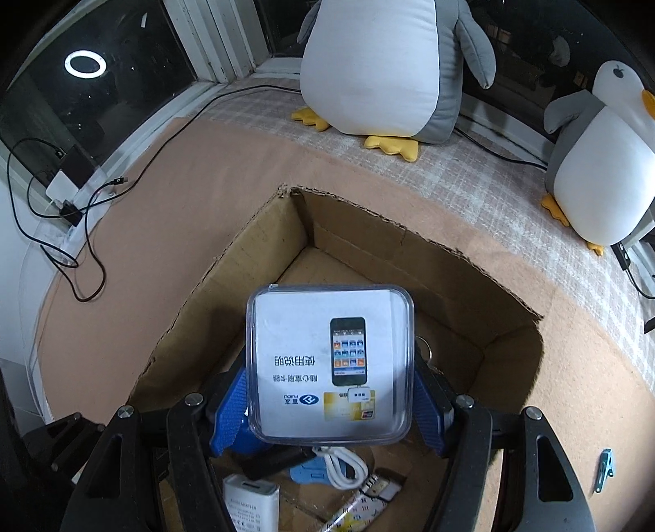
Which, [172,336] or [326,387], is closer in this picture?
[326,387]

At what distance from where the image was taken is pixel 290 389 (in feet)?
0.31

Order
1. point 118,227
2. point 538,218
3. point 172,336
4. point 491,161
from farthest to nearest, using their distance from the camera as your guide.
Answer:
point 118,227 → point 491,161 → point 538,218 → point 172,336

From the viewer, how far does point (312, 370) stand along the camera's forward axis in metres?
0.10

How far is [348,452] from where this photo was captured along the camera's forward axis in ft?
0.40

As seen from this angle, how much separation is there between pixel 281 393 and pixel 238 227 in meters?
0.16

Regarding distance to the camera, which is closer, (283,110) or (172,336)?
(172,336)

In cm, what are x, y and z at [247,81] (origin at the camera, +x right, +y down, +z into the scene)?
(-15.2, -37.9, 34.1)

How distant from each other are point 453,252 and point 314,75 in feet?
0.73

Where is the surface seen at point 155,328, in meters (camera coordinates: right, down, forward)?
(-0.156, 0.040, 0.186)

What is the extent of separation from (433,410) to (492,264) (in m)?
0.15

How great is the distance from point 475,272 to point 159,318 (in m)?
0.24

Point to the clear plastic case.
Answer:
[330, 364]

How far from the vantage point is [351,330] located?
0.319 feet

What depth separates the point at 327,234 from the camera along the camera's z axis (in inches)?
6.66

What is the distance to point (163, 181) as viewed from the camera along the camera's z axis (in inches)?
10.16

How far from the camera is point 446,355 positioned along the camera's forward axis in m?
0.15

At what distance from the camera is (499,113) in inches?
8.38

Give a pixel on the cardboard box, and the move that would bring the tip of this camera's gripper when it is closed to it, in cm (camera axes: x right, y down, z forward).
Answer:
(409,246), offset (4.1, -5.6, -0.4)
